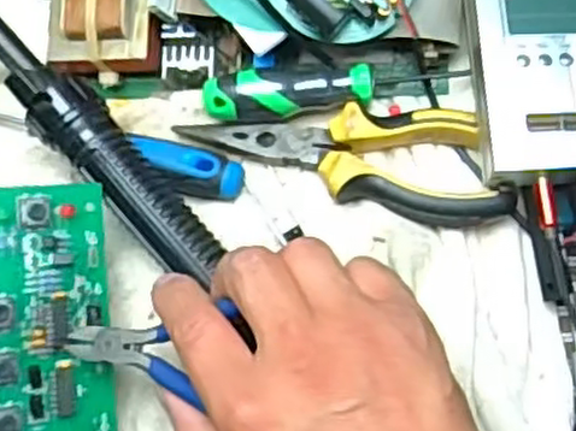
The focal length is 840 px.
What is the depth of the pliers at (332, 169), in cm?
38.3
